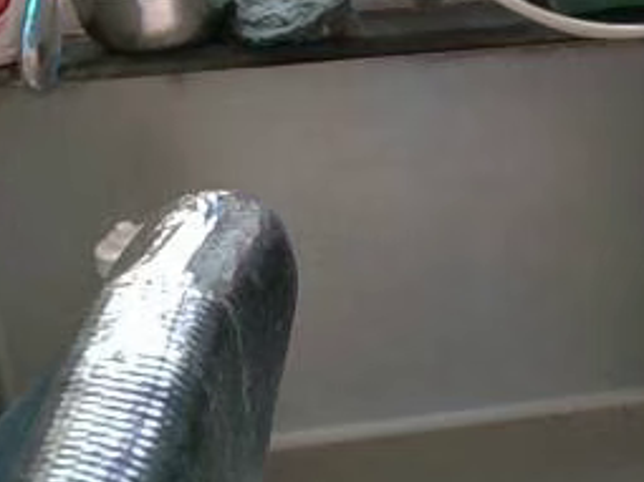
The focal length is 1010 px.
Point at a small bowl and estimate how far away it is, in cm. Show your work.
Location: (167, 6)
Edge pixels: (79, 15), (230, 1)
Span in the image = sqrt((230 - 79)^2 + (15 - 1)^2) = 152 px
True span: about 7.3 cm
Distance = focal length * true span / span in the image = 1010 * 7.3 / 152 = 48.5 cm
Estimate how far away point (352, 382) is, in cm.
57.3
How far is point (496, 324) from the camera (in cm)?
57.4
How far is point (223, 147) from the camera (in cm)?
51.6
